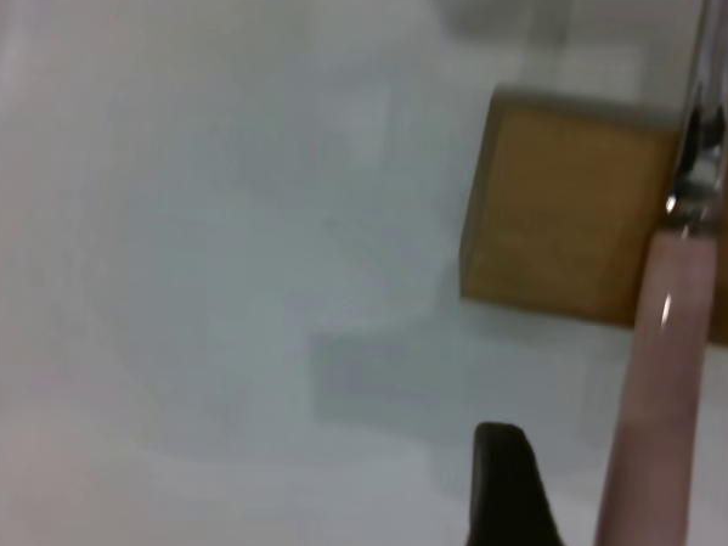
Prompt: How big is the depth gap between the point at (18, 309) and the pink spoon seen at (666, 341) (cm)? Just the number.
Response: 4.8

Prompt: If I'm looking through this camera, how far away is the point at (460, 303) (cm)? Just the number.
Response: 16.2

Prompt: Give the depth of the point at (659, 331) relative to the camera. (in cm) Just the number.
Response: 12.6

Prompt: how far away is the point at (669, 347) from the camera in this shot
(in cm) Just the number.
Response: 12.5

